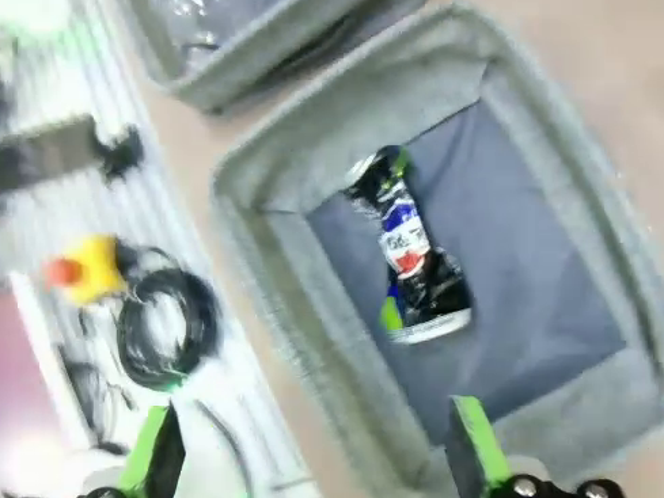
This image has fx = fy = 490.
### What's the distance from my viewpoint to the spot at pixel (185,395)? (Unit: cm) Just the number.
56.2

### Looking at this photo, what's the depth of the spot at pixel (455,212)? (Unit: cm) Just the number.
34.0

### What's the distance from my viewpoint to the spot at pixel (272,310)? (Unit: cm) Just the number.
31.0

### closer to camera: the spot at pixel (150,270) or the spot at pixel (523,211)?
spot at pixel (523,211)

